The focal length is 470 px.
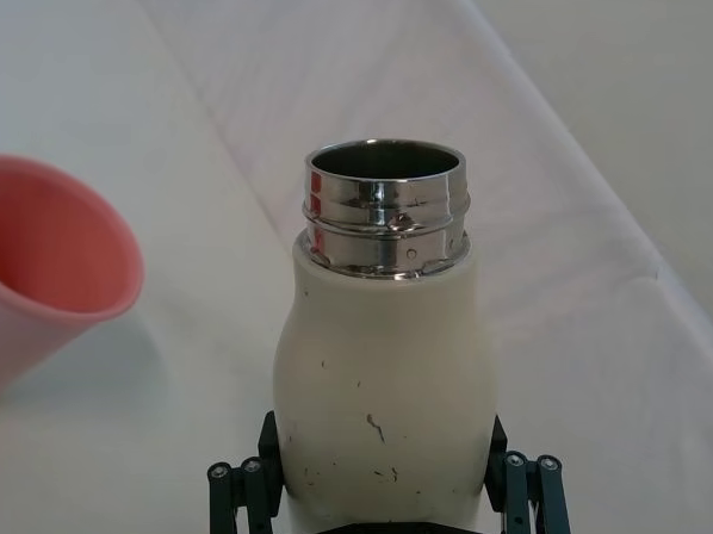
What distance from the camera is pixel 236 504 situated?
14.1cm

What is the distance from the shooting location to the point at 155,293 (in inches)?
12.16

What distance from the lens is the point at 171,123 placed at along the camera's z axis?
0.464 m

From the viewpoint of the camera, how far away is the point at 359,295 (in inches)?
4.31

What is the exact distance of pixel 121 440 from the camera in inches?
8.97

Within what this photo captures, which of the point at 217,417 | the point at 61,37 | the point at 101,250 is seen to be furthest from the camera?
the point at 61,37

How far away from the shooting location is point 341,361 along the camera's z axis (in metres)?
0.117

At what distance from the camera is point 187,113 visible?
0.505m

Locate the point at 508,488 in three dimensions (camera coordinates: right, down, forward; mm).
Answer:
(45, 66, 138)

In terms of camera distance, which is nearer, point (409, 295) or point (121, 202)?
point (409, 295)

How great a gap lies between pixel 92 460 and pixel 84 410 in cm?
2.4

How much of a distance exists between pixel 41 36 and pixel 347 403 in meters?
0.413

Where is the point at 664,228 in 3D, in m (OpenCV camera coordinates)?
(0.300, -0.038, 0.450)

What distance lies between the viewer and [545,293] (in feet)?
1.366

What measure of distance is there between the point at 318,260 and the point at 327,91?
403mm

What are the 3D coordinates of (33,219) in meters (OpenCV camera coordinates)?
(-0.125, -0.018, 0.182)

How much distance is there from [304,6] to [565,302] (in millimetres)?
388

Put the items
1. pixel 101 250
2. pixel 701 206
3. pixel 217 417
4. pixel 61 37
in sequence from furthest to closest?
pixel 701 206 → pixel 61 37 → pixel 217 417 → pixel 101 250

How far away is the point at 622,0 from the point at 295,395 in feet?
1.727

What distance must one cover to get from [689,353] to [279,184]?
413 millimetres

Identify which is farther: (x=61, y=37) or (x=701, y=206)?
(x=701, y=206)

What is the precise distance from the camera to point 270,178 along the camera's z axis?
0.515 metres

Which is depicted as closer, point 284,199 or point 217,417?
point 217,417
